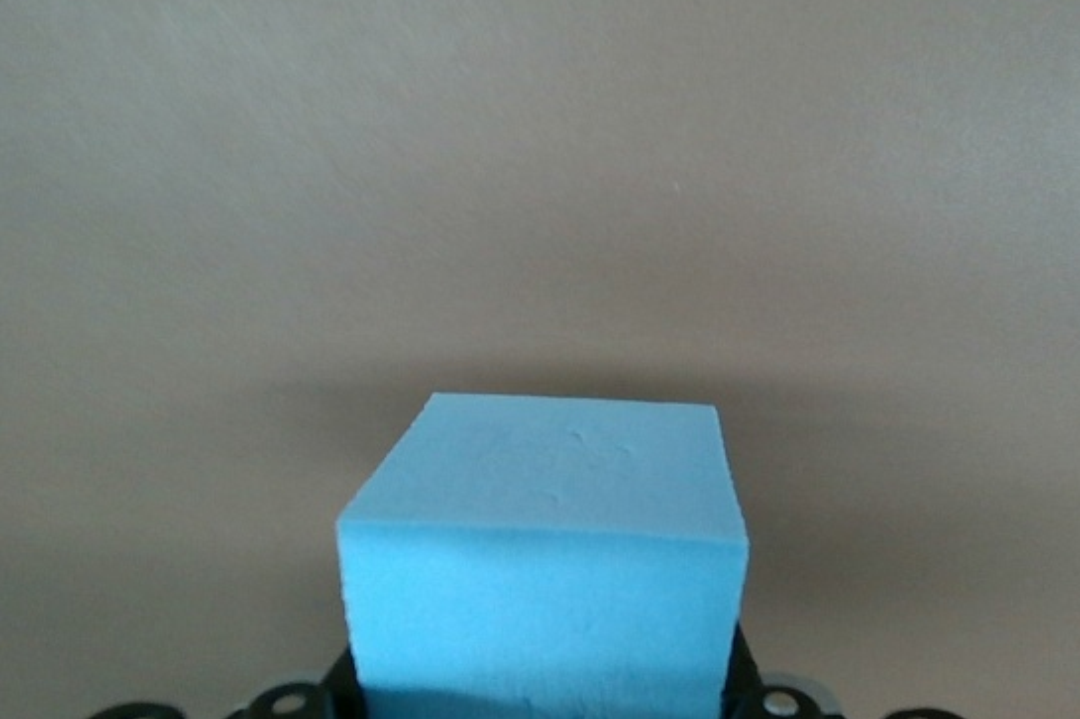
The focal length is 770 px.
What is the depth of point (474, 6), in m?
0.208
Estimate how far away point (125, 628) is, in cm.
22.6
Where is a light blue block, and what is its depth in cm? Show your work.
Location: (543, 549)
Opposite edges: (345, 600), (740, 600)
Size in pixels = 740 - 345 = 395 px
Actual size ~ 5.9 cm
Depth = focal length * actual size / size in pixels = 770 * 5.9 / 395 = 11.5 cm
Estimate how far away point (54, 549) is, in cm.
21.9
